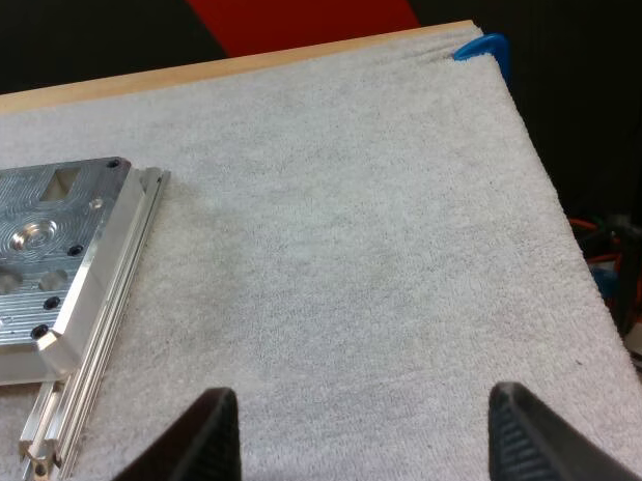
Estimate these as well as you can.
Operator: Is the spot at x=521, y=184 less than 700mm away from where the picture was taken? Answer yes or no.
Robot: yes
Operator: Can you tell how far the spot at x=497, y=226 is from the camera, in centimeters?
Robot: Roughly 46.0cm from the viewpoint.
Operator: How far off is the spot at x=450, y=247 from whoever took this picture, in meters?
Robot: Roughly 0.451m.
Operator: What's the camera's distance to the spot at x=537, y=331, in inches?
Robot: 15.3in.
